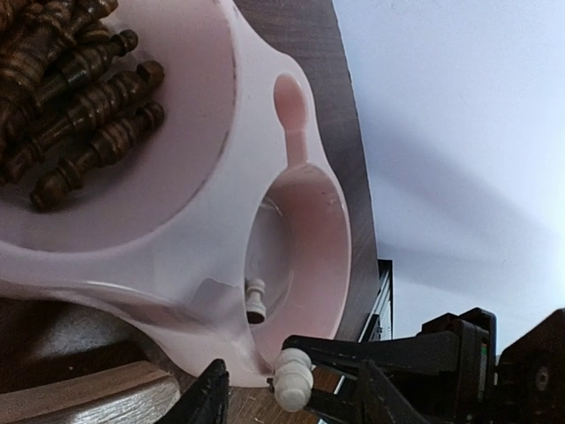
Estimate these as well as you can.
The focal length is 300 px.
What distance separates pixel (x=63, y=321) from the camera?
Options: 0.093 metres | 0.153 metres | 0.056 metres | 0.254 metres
0.093 metres
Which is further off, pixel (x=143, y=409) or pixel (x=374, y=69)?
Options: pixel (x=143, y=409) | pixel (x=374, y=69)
pixel (x=374, y=69)
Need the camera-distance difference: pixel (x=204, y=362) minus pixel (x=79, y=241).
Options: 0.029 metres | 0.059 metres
0.059 metres
